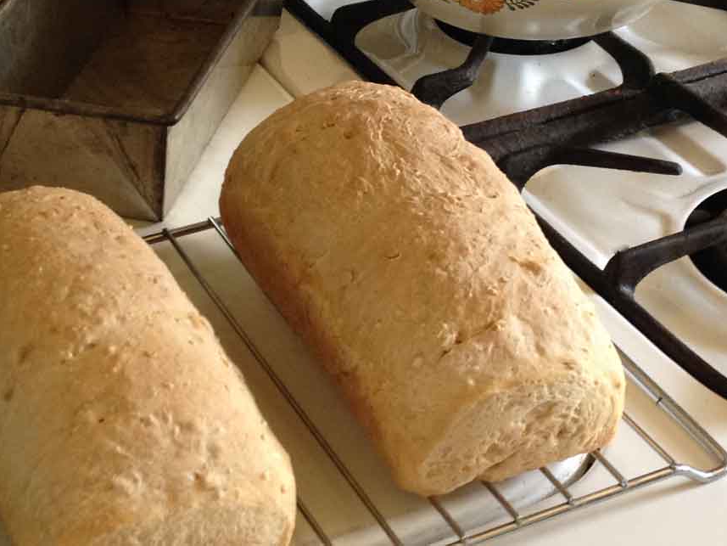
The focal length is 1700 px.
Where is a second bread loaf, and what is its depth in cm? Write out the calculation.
Position in the image: (420, 285)
Endpoints: (274, 115), (567, 456)
Apparent size = sqrt((567 - 274)**2 + (456 - 115)**2) = 450 px
True size ~ 21.7 cm
Depth = focal length * true size / apparent size = 1700 * 21.7 / 450 = 82.0 cm
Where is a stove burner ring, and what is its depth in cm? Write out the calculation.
Position in the image: (515, 43)
Endpoints: (438, 27), (589, 41)
Apparent size = sqrt((589 - 438)**2 + (41 - 27)**2) = 152 px
True size ~ 9.8 cm
Depth = focal length * true size / apparent size = 1700 * 9.8 / 152 = 109.6 cm
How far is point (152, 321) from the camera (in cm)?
79.0
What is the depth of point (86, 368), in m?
0.765
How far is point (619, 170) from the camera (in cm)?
101.2
